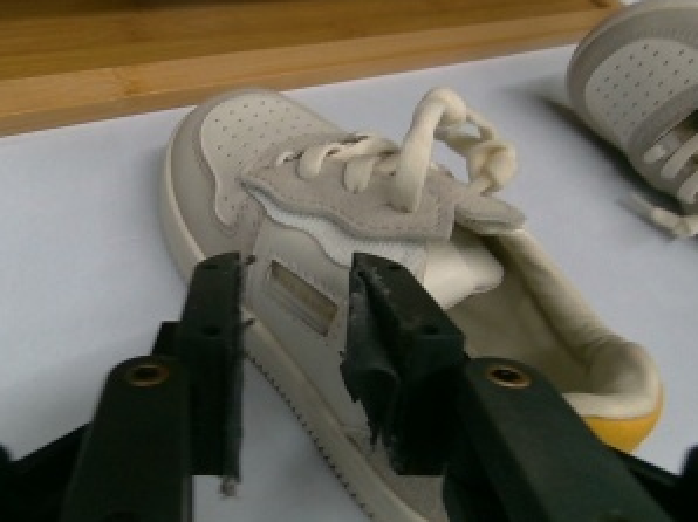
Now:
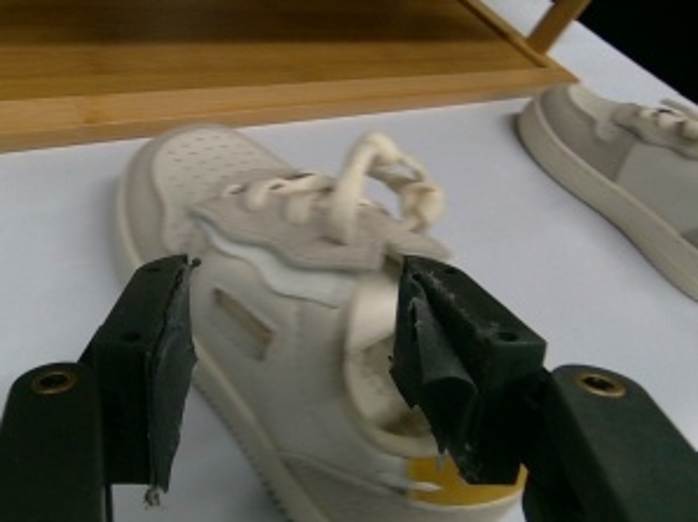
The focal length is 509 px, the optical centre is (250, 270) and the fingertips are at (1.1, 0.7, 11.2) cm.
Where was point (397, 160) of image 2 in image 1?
[465, 118]
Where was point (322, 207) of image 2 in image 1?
[383, 172]
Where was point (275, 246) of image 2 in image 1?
[335, 216]
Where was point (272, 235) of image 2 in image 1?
[331, 204]
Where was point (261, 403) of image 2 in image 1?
[323, 378]
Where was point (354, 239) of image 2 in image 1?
[421, 206]
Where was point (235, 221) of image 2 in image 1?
[290, 190]
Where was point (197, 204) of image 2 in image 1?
[249, 174]
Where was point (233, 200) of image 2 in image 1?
[287, 168]
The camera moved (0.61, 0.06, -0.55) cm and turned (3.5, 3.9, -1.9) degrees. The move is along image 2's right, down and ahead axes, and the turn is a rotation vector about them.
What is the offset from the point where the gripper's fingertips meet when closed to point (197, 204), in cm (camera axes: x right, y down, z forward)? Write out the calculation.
Same point in image 1: (249, 174)
Lens distortion: small
Corrected for the turn = (249, 174) rotated by (-3.5, -3.9, 1.9) degrees = (217, 205)
Disparity in x = 217 - 197 = 20 px
Pixels from centre = 217 - 250 = -33 px
Depth = (focal length * move right - pixels from centre * move ahead) / disparity = (509 * 0.61 - (-33) * (-0.55)) / 20 = (310.49 - 18.15) / 20 = 292.34 / 20 = 14.6 cm
Right of the camera = (x - centre x) * depth / focal length = (197 - 250) * 14.6 / 509 = -1.5 cm
Down from the camera = (y - centre y) * depth / focal length = (204 - 270) * 14.6 / 509 = -1.9 cm
Offset = (right, down, depth) - fingertips = (-1.5, -1.9, 14.6) - (1.1, 0.7, 11.2) = (-2.6, -2.6, 3.4) cm
Between the fingers? no
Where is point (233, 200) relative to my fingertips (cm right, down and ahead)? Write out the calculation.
Same point in image 1: (287, 168)
Lens distortion: small
Corrected for the turn = (287, 168) rotated by (-3.5, -3.9, 1.9) degrees = (255, 201)
Disparity in x = 255 - 233 = 22 px
Pixels from centre = 255 - 250 = 5 px
Depth = (focal length * move right - pixels from centre * move ahead) / disparity = (509 * 0.61 - 5 * (-0.55)) / 22 = (310.49 - (-2.75)) / 22 = 313.24 / 22 = 14.2 cm
Right of the camera = (x - centre x) * depth / focal length = (233 - 250) * 14.2 / 509 = -0.5 cm
Down from the camera = (y - centre y) * depth / focal length = (200 - 270) * 14.2 / 509 = -2.0 cm
Offset = (right, down, depth) - fingertips = (-0.5, -2.0, 14.2) - (1.1, 0.7, 11.2) = (-1.6, -2.7, 3.0) cm
Between the fingers? no
